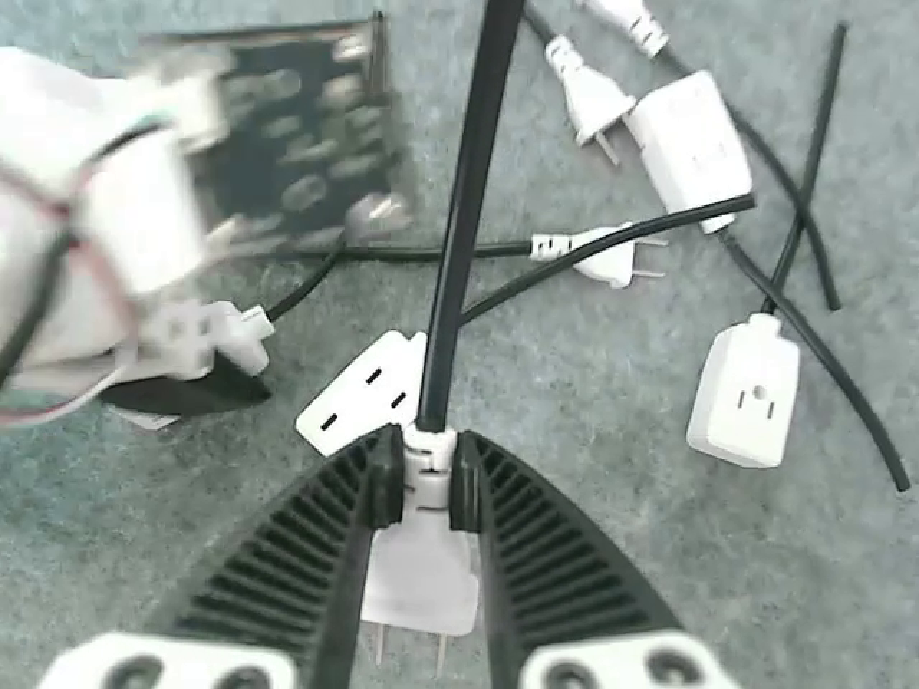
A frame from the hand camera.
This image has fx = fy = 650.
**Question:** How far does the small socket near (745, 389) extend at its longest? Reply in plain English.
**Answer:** Measured end to end, the small socket near (745, 389) is approximately 59 mm.

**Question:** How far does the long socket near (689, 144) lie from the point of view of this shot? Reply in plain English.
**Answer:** The camera is separated from the long socket near (689, 144) by 241 mm.

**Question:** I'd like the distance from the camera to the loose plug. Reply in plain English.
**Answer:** The loose plug lies at roughly 245 mm from the camera.

